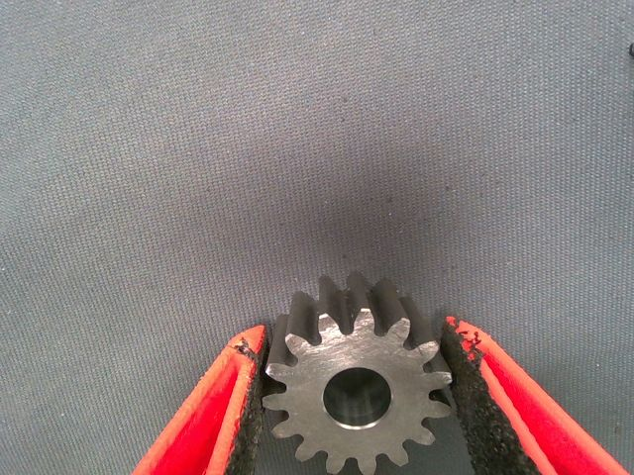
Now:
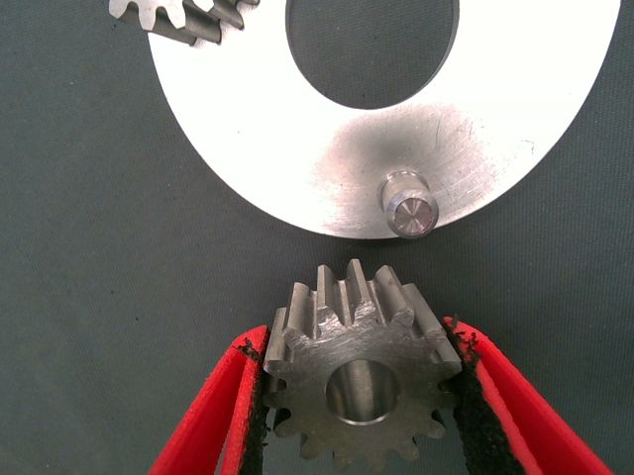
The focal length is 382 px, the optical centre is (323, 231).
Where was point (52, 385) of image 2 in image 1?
out of view
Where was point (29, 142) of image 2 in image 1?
out of view
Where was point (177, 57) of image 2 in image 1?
out of view
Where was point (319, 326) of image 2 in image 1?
moved
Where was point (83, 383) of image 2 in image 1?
out of view
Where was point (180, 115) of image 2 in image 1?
out of view
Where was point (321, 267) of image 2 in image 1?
on the gripper
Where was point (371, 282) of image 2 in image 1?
on the gripper
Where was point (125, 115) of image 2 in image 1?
out of view
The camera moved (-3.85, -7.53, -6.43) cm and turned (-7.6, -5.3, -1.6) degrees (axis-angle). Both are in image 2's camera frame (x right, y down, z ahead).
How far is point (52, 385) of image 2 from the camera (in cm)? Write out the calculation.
Match in image 1: out of view, so can't triangulate
Depth ≈ 17.5 cm
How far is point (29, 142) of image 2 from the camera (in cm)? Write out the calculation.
Match in image 1: out of view, so can't triangulate
Depth ≈ 13.6 cm
